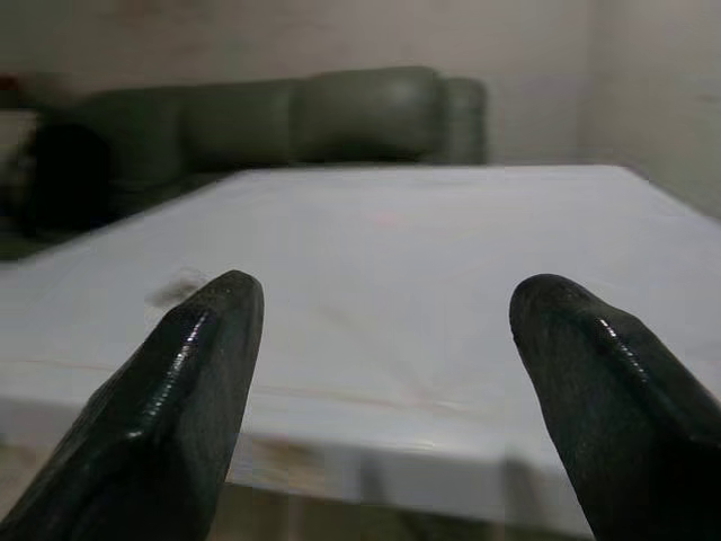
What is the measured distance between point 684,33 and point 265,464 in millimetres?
1078

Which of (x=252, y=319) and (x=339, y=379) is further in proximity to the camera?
(x=339, y=379)

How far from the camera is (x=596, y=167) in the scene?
31.89 inches

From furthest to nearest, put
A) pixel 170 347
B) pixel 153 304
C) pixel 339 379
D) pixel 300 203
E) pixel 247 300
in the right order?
pixel 300 203 > pixel 153 304 > pixel 339 379 > pixel 247 300 > pixel 170 347

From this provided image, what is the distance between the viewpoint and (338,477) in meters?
0.209

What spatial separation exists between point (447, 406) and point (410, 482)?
46 millimetres

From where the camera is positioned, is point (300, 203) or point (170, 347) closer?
point (170, 347)

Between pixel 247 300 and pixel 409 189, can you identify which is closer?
pixel 247 300

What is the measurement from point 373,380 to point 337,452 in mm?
54

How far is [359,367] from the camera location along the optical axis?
10.69 inches

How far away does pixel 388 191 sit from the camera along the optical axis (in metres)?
0.797

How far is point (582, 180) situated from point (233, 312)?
31.70 inches

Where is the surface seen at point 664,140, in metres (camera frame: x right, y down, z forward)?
(0.623, -0.259, 0.925)

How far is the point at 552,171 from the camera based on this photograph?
79.8cm

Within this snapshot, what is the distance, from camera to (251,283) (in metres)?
0.096

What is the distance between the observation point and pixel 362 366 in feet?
0.895

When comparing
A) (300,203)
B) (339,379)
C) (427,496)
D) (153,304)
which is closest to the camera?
(427,496)

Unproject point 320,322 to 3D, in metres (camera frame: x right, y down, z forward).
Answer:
(-0.029, 0.041, 0.330)

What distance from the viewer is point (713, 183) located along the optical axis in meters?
0.772

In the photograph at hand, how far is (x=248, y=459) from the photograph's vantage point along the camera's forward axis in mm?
219

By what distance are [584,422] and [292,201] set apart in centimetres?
73.2

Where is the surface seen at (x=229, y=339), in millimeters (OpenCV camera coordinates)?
(-22, 12, 76)
